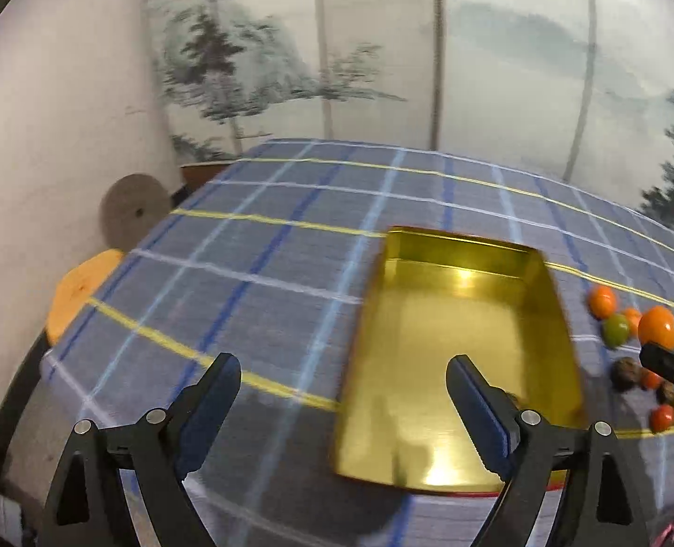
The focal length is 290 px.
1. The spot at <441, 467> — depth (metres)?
0.163 m
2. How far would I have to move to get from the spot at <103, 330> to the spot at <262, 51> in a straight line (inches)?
47.5 in
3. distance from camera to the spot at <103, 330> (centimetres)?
26.4 cm
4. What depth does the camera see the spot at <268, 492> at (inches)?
6.2 in
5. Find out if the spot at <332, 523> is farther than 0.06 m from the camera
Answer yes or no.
yes
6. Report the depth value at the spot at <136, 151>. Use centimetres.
121.8 cm
